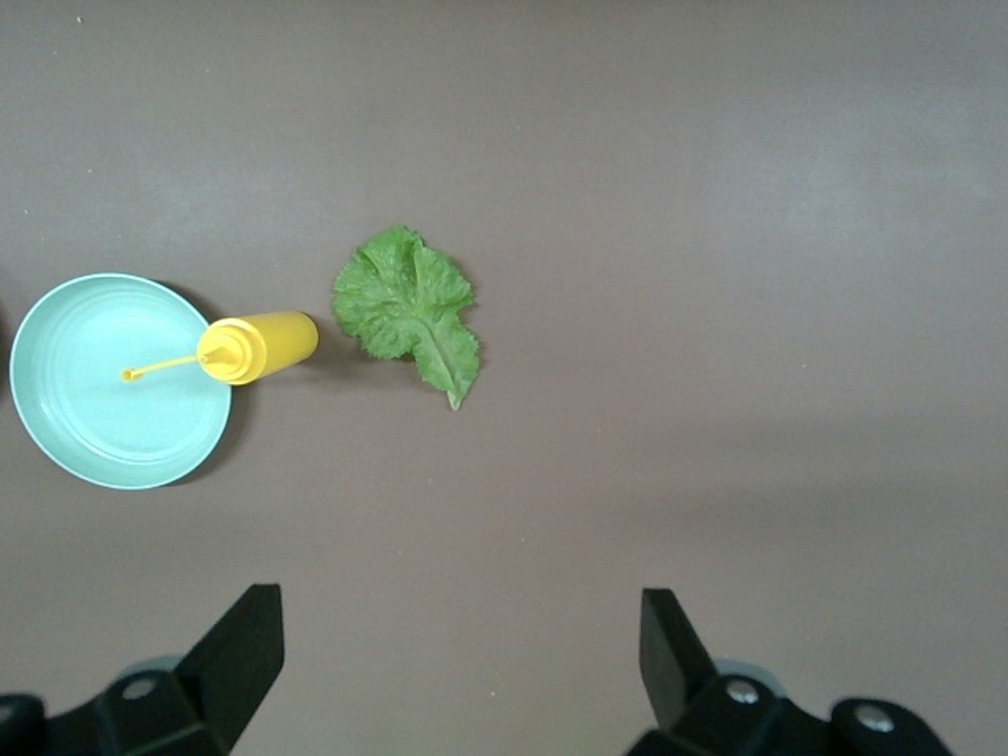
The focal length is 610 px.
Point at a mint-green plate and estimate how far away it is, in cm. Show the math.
Location: (120, 433)
Edge pixels: (80, 279), (155, 486)
Apparent size = sqrt((155 - 80)^2 + (486 - 279)^2) = 220 px
True size ≈ 19.7 cm
Depth = focal length * true size / apparent size = 610 * 19.7 / 220 = 54.6 cm
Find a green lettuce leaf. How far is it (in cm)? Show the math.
Location: (400, 290)
Edge pixels: (348, 261), (478, 355)
Apparent size = sqrt((478 - 348)^2 + (355 - 261)^2) = 160 px
True size ≈ 14.5 cm
Depth = focal length * true size / apparent size = 610 * 14.5 / 160 = 55.3 cm
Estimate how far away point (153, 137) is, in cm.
53.7
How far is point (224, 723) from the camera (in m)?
0.119
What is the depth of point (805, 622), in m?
0.608
